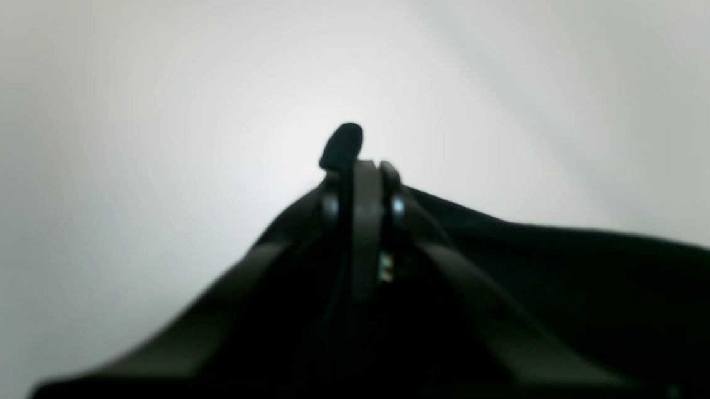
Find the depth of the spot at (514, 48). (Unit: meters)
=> 0.19 m.
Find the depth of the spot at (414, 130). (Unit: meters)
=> 0.17 m.
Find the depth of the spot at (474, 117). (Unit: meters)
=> 0.18 m.
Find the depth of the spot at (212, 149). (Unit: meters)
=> 0.16 m.
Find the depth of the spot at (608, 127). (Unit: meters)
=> 0.20 m.
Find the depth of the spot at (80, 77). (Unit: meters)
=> 0.15 m.
